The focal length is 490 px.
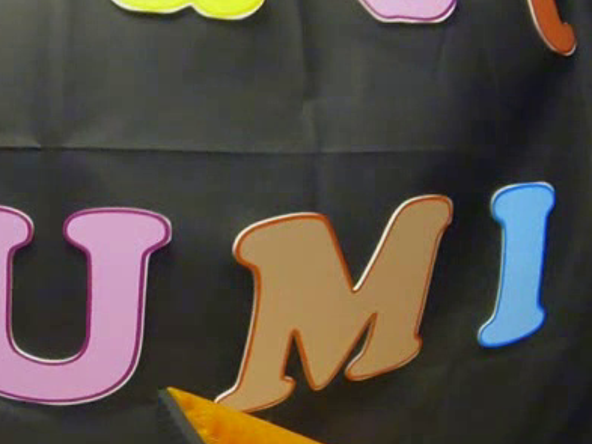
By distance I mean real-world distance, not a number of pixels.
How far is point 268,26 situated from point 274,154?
19.0 cm

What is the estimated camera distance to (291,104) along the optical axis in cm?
59.0

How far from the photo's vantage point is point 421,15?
64.7 centimetres

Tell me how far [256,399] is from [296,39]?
1.703 feet

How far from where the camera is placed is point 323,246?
58.9 centimetres

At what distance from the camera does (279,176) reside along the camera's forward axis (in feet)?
1.92

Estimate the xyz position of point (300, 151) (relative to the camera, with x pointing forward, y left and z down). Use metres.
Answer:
(0.593, -0.007, -0.096)

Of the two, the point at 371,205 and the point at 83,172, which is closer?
the point at 83,172

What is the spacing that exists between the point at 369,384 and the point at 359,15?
1.822 ft

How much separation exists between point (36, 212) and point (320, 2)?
496mm

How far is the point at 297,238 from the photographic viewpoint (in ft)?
1.87

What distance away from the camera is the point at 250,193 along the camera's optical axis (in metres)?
0.57

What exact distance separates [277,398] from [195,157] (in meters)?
0.37

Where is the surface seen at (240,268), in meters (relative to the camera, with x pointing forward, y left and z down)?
(0.573, 0.065, 0.062)

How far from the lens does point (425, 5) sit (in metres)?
0.65

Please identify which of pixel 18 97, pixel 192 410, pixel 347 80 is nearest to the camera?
pixel 192 410

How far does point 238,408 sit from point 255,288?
0.610ft

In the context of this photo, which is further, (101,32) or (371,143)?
(371,143)

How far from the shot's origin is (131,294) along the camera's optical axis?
20.99 inches

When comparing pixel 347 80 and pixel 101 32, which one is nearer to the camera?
pixel 101 32

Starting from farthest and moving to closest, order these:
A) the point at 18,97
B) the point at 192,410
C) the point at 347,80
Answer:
the point at 347,80
the point at 18,97
the point at 192,410

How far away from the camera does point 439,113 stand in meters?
0.65

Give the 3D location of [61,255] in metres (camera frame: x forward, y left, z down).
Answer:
(0.514, 0.274, 0.049)
